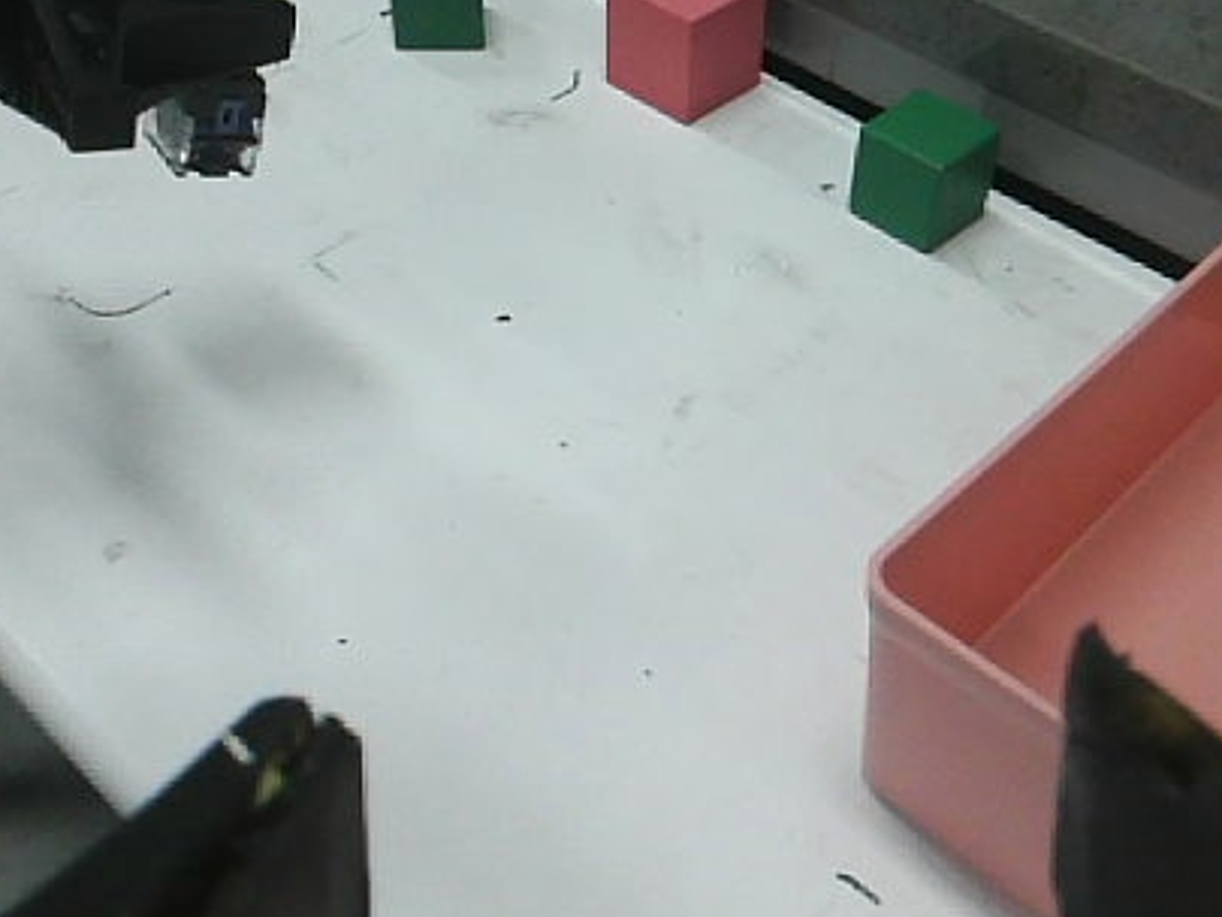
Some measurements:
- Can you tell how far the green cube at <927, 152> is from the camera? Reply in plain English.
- The distance between the lens and the green cube at <927, 152> is 67.2 centimeters.
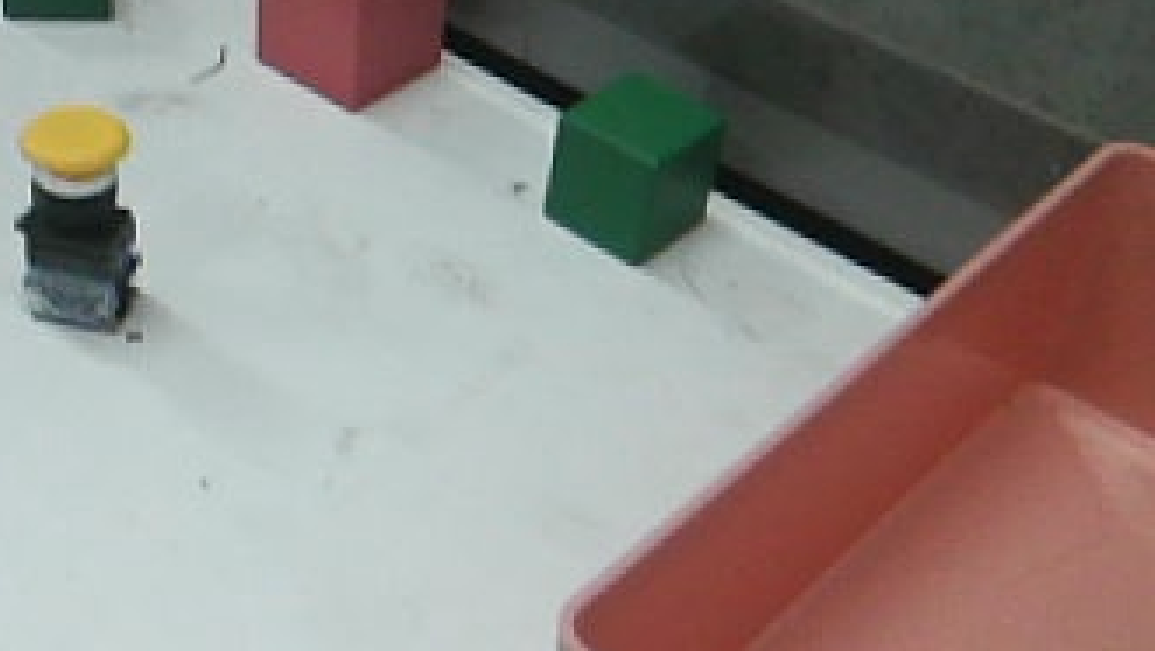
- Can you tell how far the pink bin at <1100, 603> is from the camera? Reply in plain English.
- The distance between the lens and the pink bin at <1100, 603> is 56.7 centimeters.
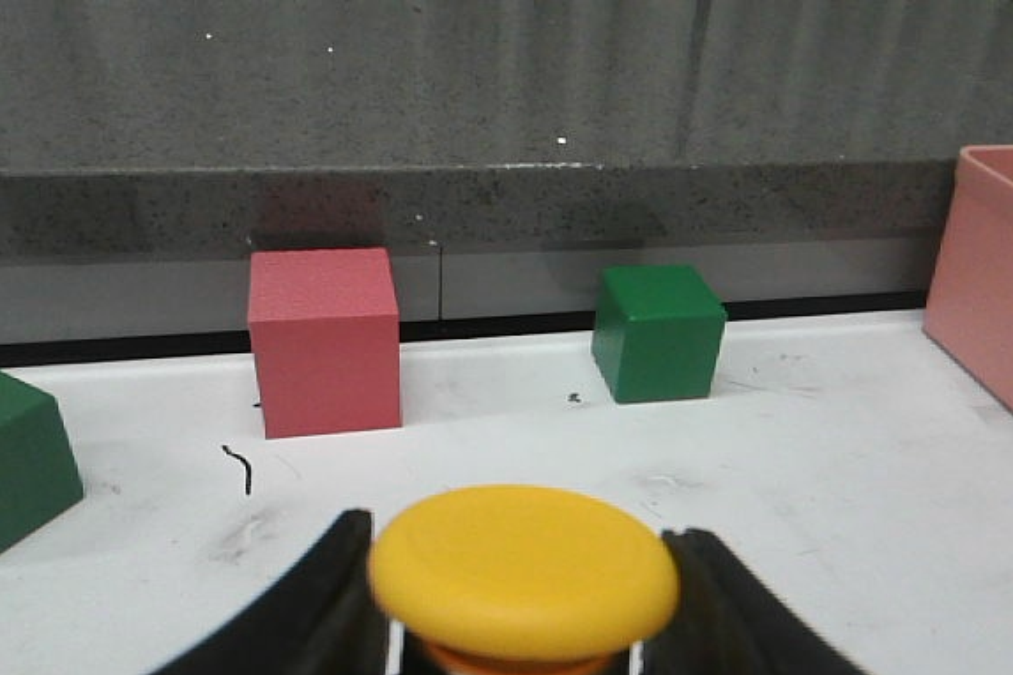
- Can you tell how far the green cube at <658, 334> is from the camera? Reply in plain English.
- The distance between the lens and the green cube at <658, 334> is 39.8 centimeters.
